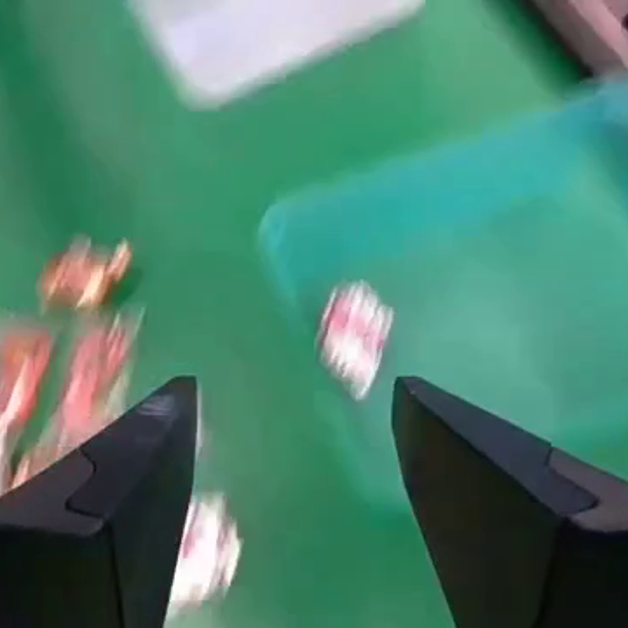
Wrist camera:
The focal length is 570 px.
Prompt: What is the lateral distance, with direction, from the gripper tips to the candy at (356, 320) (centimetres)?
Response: right: 3.6

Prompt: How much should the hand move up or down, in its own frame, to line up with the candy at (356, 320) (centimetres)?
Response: down: 4.2

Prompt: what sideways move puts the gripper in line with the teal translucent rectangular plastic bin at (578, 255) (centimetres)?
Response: right: 14.6

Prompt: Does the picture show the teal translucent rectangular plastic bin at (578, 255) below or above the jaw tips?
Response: above

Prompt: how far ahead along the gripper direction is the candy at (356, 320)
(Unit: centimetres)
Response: 15.5

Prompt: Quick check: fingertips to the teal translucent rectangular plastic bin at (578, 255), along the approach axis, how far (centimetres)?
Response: 17.2

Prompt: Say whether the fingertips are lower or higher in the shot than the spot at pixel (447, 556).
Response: higher

